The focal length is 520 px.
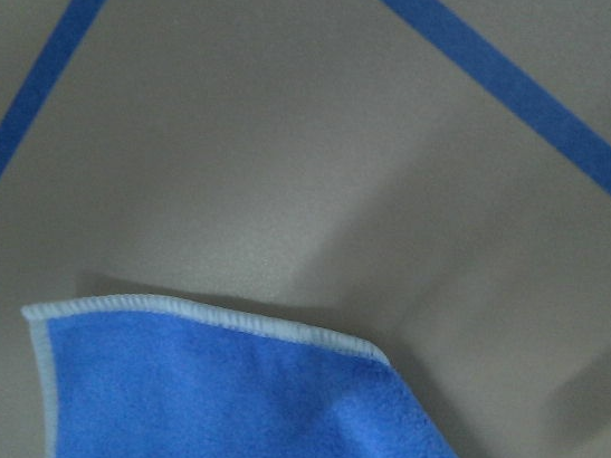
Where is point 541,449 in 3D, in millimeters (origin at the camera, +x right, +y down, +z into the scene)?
(79, 74, 171)

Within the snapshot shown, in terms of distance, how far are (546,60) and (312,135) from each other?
0.232ft

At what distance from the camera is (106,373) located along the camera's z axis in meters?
0.195

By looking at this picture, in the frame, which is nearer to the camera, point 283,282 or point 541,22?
point 541,22

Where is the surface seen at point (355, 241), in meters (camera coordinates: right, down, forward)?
(0.016, 0.004, 0.169)

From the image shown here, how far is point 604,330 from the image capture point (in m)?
0.159

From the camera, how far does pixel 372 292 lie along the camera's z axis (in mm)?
171

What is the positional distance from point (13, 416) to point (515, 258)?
8.10 inches

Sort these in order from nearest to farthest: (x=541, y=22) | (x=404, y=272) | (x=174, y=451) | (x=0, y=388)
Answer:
(x=541, y=22) → (x=404, y=272) → (x=174, y=451) → (x=0, y=388)

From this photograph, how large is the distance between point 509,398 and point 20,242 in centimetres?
18.4

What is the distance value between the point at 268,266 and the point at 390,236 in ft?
0.140

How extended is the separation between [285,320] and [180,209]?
0.173 ft

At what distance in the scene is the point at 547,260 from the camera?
158mm

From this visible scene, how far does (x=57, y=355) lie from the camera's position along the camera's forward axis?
19.1 cm

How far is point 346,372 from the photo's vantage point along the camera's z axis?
0.169m

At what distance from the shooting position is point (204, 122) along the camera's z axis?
17.0cm

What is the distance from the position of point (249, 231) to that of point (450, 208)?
2.61 inches

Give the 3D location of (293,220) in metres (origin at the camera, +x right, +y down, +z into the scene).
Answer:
(-0.004, -0.003, 0.171)

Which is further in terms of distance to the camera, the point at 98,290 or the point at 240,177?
the point at 98,290

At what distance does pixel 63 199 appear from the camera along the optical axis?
0.187 meters

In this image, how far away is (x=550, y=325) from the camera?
0.162m

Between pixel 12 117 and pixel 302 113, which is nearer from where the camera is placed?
pixel 302 113

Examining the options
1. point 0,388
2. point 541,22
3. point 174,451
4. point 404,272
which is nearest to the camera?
point 541,22
